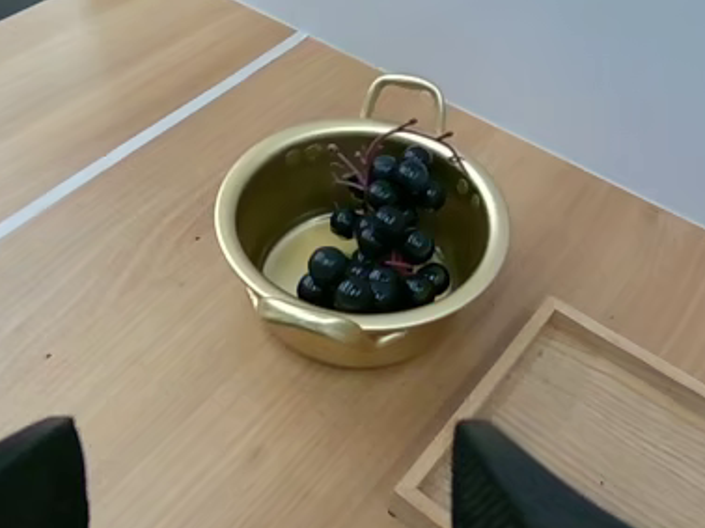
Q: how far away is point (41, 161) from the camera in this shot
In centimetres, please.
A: 52.3 centimetres.
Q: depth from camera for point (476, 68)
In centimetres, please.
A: 55.4 centimetres.
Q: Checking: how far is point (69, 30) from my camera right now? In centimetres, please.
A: 63.5 centimetres.
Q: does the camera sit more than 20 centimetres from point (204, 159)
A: Yes.
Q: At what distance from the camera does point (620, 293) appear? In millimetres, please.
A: 468 millimetres.
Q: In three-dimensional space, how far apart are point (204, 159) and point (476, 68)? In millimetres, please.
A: 219 millimetres.
